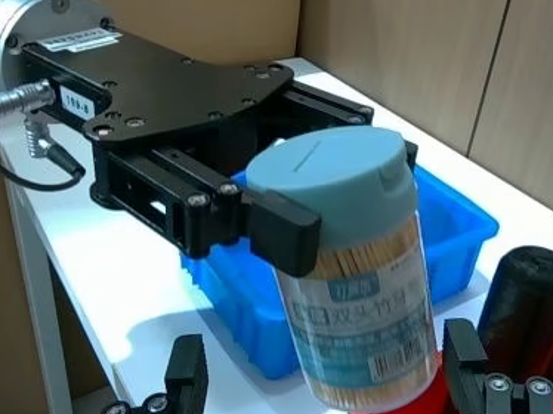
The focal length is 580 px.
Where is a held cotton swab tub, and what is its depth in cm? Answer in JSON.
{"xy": [358, 266], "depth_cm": 16.2}
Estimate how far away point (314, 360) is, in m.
0.179
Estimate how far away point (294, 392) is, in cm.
41.2
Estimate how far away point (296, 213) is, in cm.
15.3
